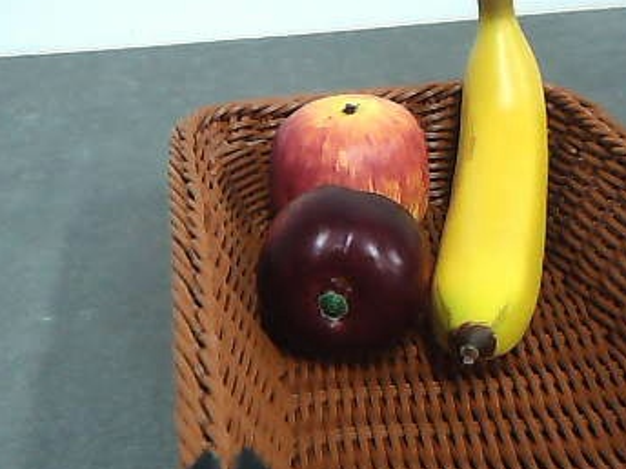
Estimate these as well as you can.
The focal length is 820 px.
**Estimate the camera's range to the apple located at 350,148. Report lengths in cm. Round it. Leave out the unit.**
34

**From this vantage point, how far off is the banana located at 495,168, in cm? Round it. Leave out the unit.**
35

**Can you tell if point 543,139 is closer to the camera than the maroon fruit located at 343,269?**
no

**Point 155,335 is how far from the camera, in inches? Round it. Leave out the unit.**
14

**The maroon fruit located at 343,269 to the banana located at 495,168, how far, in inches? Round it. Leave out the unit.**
4

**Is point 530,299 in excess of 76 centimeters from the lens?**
no

